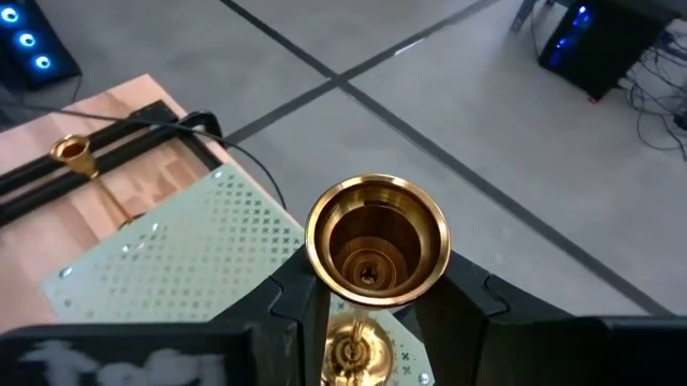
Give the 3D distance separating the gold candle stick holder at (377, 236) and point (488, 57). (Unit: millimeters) 2568 millimeters
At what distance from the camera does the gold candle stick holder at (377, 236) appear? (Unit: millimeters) 104 millimeters
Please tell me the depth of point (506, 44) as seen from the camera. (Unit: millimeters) 2408 millimeters
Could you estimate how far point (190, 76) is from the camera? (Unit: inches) 77.4 inches
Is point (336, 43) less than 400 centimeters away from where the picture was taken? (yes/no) yes
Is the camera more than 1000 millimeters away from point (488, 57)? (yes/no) yes
